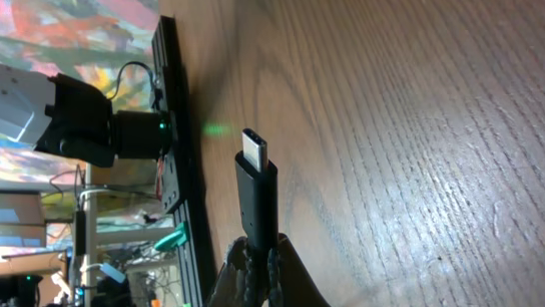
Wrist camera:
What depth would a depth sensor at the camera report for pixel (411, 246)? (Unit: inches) 6.6 inches
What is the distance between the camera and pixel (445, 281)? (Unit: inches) 6.0 inches
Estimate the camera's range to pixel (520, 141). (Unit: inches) 5.2 inches
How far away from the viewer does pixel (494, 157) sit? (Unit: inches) 5.4 inches
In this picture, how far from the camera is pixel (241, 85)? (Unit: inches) 12.4 inches
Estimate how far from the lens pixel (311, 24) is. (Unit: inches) 9.1 inches
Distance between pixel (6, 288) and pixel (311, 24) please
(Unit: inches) 38.0 inches
